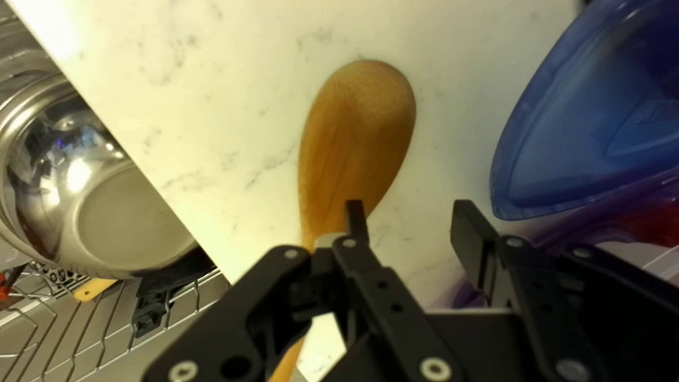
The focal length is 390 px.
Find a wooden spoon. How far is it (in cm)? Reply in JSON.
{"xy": [360, 122], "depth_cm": 20.0}
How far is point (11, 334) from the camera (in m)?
0.59
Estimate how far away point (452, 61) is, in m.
0.21
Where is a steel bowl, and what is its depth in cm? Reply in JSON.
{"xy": [101, 196], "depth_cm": 39.2}
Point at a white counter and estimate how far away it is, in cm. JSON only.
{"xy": [211, 106], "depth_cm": 18.5}
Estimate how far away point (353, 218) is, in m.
0.15
